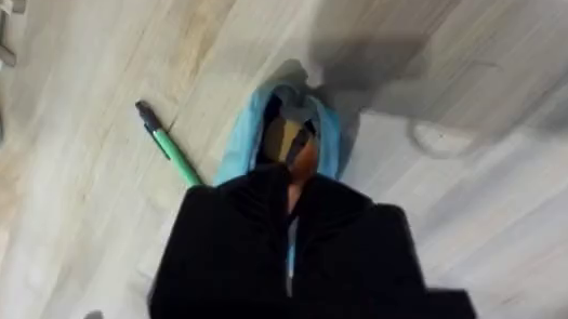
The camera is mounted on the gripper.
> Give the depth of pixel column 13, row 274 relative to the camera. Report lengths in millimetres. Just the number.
626
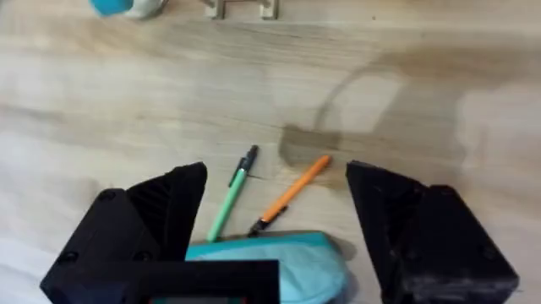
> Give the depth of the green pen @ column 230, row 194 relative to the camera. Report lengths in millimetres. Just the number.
389
